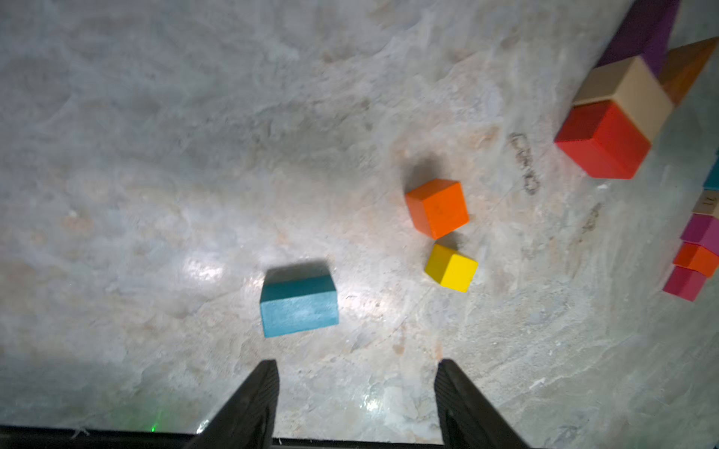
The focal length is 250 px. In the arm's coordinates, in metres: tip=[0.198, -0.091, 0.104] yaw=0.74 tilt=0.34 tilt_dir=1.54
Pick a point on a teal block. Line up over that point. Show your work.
Teal block: at (299, 307)
Going straight down, the gripper lands at: (325, 276)
Offset right in the image ≈ -0.019 m
Offset up in the image ≈ -0.014 m
Image right, in the arm's axes = (cos(yaw), sin(yaw)) = (cos(0.74), sin(0.74)) = (0.738, 0.674)
Image up, in the arm's axes = (-sin(yaw), cos(yaw)) = (-0.674, 0.738)
Move = offset right × image right + offset up × image up = -0.019 × (0.738, 0.674) + (-0.014) × (-0.674, 0.738) = (-0.005, -0.023) m
Goal = tip + move = (0.198, -0.091) + (-0.005, -0.023) = (0.193, -0.114) m
Distance to move = √((-0.005)² + (-0.023)²) = 0.024 m
Already lined up (within 0.02 m)? 0.024 ≥ 0.02, so no
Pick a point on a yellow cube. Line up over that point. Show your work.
Yellow cube: at (451, 268)
Going straight down, the gripper lands at: (325, 276)
Offset right in the image ≈ 0.091 m
Offset up in the image ≈ 0.002 m
Image right, in the arm's axes = (cos(yaw), sin(yaw)) = (cos(0.74), sin(0.74)) = (0.738, 0.674)
Image up, in the arm's axes = (-sin(yaw), cos(yaw)) = (-0.674, 0.738)
Move = offset right × image right + offset up × image up = 0.091 × (0.738, 0.674) + 0.002 × (-0.674, 0.738) = (0.066, 0.063) m
Goal = tip + move = (0.198, -0.091) + (0.066, 0.063) = (0.264, -0.028) m
Distance to move = √(0.066² + 0.063²) = 0.091 m
Already lined up (within 0.02 m)? 0.091 ≥ 0.02, so no
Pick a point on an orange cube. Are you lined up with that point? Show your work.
Orange cube: at (437, 208)
Going straight down, the gripper lands at: (325, 276)
Offset right in the image ≈ 0.073 m
Offset up in the image ≈ 0.044 m
Image right, in the arm's axes = (cos(yaw), sin(yaw)) = (cos(0.74), sin(0.74)) = (0.738, 0.674)
Image up, in the arm's axes = (-sin(yaw), cos(yaw)) = (-0.674, 0.738)
Move = offset right × image right + offset up × image up = 0.073 × (0.738, 0.674) + 0.044 × (-0.674, 0.738) = (0.024, 0.082) m
Goal = tip + move = (0.198, -0.091) + (0.024, 0.082) = (0.222, -0.009) m
Distance to move = √(0.024² + 0.082²) = 0.085 m
Lined up (within 0.02 m)? 0.085 ≥ 0.02, so no
